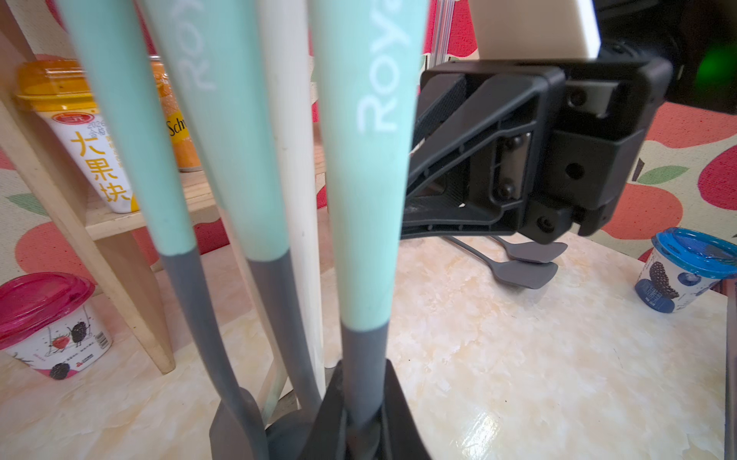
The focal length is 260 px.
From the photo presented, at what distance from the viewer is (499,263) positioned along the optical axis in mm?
497

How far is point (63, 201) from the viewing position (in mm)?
209

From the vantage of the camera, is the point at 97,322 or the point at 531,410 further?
the point at 97,322

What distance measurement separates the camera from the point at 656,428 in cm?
29.7

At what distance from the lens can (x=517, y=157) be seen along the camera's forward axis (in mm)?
94

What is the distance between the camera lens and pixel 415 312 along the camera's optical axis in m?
0.42

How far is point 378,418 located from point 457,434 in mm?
293

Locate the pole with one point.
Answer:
(295, 159)

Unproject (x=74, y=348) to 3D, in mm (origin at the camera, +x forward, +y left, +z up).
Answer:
(320, 360, -144)

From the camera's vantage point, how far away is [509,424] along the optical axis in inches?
11.73

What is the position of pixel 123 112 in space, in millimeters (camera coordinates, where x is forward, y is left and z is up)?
(50, 47, 21)

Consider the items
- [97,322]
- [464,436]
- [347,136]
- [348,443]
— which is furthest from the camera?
[97,322]

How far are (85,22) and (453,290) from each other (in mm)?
476

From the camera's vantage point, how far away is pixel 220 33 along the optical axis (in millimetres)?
39

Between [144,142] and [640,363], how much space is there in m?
0.56

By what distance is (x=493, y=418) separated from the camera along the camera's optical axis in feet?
0.99

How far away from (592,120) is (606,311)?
1.642 ft

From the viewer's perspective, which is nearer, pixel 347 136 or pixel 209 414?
pixel 347 136
